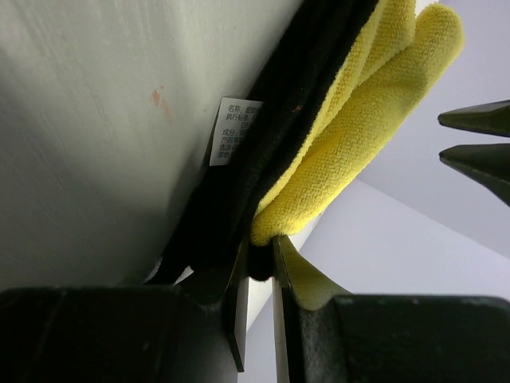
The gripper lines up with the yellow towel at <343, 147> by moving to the right.
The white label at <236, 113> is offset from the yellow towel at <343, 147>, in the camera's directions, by 0.041 m to the left, 0.004 m up and 0.036 m back.
